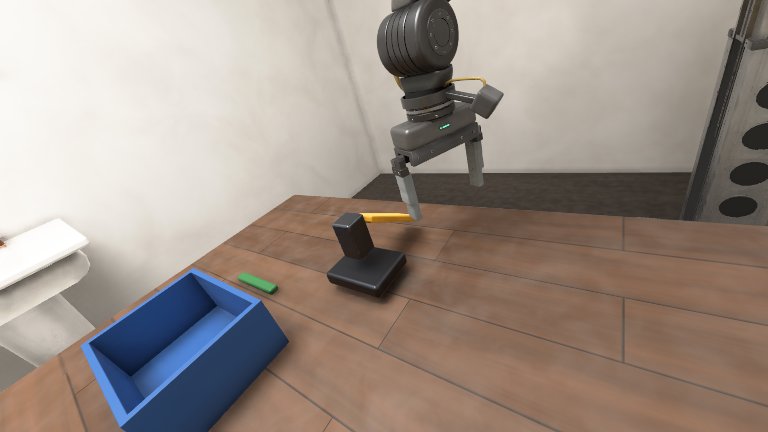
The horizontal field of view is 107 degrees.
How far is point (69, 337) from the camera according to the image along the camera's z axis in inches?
41.97

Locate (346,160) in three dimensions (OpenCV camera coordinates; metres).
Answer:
(-0.344, -0.510, 2.645)

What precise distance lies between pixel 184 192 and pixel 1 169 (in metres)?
0.628

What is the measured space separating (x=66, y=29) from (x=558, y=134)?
2664 millimetres

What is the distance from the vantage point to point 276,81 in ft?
6.656

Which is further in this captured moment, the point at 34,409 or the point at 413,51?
the point at 34,409

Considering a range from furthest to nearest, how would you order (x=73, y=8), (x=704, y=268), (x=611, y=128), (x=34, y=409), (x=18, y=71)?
(x=611, y=128) → (x=73, y=8) → (x=18, y=71) → (x=34, y=409) → (x=704, y=268)

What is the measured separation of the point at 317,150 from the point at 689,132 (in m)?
2.378

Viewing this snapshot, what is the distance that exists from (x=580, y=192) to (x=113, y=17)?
2.672m

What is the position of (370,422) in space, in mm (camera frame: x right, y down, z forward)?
(-13, 195, 271)

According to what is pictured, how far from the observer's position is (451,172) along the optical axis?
258.6 centimetres

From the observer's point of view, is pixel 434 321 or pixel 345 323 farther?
pixel 345 323

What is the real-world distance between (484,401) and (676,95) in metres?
2.135

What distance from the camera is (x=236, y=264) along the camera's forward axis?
0.599 m

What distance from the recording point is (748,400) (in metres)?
0.213

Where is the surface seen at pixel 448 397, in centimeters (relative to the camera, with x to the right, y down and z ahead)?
(6.1, 17.1, 27.1)

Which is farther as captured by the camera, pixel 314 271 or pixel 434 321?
pixel 314 271

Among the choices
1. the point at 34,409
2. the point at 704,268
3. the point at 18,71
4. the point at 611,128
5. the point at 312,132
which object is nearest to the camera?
the point at 704,268

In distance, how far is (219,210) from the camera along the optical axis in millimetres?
1797

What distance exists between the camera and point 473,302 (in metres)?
0.355

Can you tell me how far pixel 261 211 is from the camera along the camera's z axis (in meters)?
2.021

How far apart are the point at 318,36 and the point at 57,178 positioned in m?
1.859

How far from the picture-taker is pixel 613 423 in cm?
22.3
